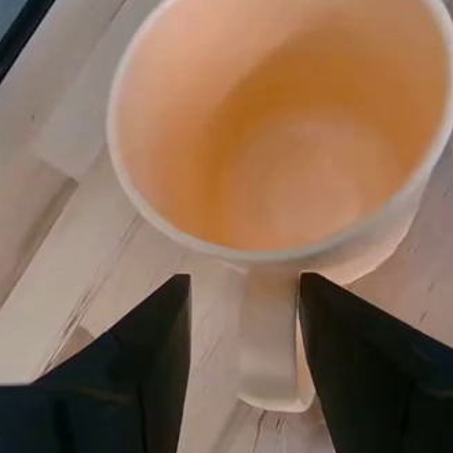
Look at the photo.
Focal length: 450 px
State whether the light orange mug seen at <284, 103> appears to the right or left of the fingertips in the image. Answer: right
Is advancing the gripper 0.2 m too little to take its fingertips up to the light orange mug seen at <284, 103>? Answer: no
